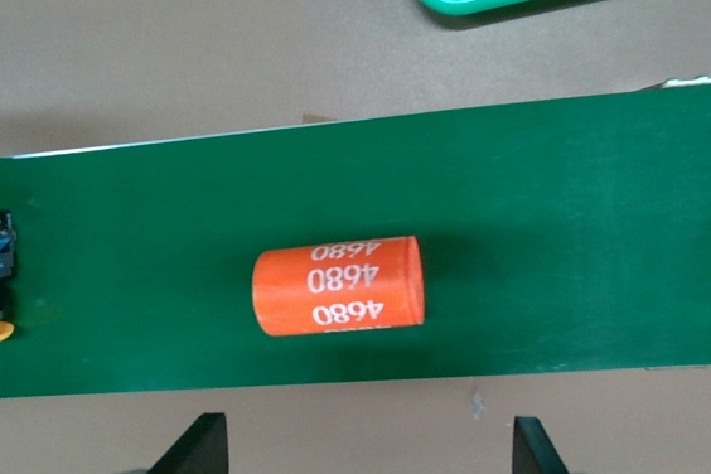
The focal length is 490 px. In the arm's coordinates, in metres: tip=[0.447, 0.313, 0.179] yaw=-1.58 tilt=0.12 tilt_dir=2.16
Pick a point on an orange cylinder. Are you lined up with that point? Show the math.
Orange cylinder: at (338, 285)
Going straight down, the gripper lands at: (404, 322)
Offset right in the image ≈ -0.027 m
Offset up in the image ≈ 0.031 m
Image right, in the arm's axes = (cos(yaw), sin(yaw)) = (cos(-1.58), sin(-1.58)) = (-0.009, -1.000)
Image up, in the arm's axes = (-sin(yaw), cos(yaw)) = (1.000, -0.009)
Move = offset right × image right + offset up × image up = -0.027 × (-0.009, -1.000) + 0.031 × (1.000, -0.009) = (0.031, 0.027) m
Target = tip + move = (0.447, 0.313) + (0.031, 0.027) = (0.478, 0.340) m
Distance to move = √(0.031² + 0.027²) = 0.041 m
Lined up (within 0.02 m)? 0.041 ≥ 0.02, so no
